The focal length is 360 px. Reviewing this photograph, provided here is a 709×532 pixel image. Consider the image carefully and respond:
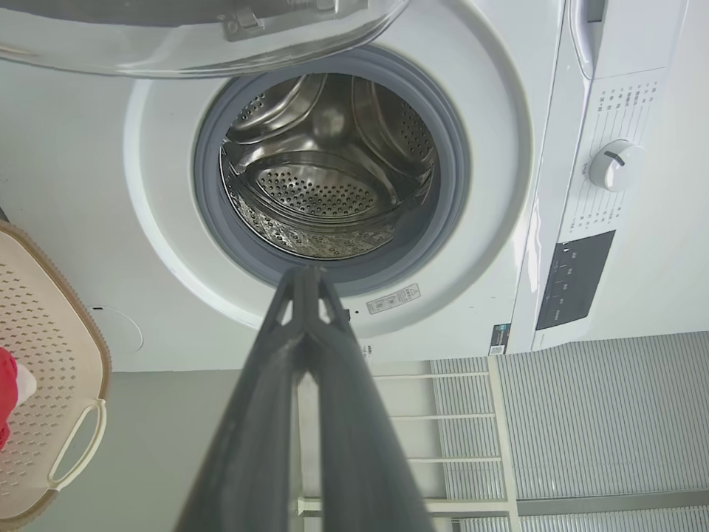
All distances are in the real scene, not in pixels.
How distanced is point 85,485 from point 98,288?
0.373 metres

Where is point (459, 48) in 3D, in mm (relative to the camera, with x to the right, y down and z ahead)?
(108, -224, 380)

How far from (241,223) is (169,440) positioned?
0.677 m

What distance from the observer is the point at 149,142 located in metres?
0.420

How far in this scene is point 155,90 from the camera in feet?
1.272

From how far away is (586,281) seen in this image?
552mm

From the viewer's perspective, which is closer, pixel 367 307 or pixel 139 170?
pixel 139 170

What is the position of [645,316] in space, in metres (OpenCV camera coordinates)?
(0.484, 0.084, 0.655)

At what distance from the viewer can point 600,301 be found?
0.600 m

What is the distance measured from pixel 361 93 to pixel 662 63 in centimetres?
48.1

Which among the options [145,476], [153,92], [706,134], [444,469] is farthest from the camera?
[444,469]

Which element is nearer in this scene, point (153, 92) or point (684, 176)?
point (153, 92)

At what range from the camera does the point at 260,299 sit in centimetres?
56.3

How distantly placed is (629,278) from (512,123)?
341 mm

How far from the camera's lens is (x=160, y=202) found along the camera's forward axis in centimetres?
46.5

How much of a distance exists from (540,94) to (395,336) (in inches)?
14.62

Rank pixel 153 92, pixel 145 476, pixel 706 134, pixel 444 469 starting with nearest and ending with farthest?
pixel 153 92 < pixel 706 134 < pixel 145 476 < pixel 444 469

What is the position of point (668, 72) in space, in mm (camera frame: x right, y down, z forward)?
(333, -206, 403)

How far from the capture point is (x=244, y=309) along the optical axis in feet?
1.877

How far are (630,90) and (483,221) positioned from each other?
7.88 inches

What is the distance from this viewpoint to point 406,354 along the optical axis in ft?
1.997

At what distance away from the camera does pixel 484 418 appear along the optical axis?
1.822 meters
